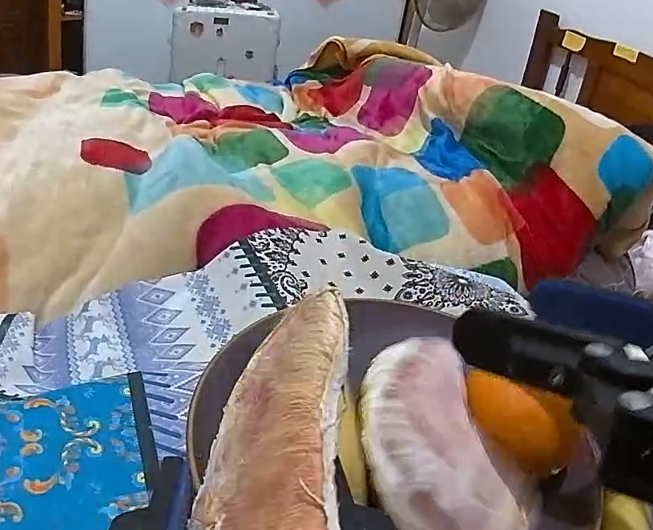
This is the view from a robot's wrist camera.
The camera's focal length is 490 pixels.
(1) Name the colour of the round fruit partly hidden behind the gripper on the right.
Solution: The round fruit is orange.
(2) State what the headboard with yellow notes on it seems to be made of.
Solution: Brown wood.
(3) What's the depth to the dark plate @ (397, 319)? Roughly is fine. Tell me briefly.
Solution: Somewhere near 281 millimeters.
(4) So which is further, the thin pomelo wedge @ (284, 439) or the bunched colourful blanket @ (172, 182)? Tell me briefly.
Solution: Farther: the bunched colourful blanket
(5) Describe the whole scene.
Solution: A round dish holding fruit, including two peeled-looking citrus wedges, sits on patterned fabric in the foreground, with black gripper parts reaching in. Behind it, a bunched blanket with multicoloured patches is spread across what looks like a bed. A pale case with stickers and part of a fan are visible at the back of the room.
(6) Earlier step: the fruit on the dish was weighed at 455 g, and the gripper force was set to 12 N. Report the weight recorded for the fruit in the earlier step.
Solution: The recorded weight was 455 g.
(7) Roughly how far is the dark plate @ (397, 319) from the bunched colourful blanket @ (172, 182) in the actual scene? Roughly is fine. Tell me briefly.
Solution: Looks like 241 millimeters.
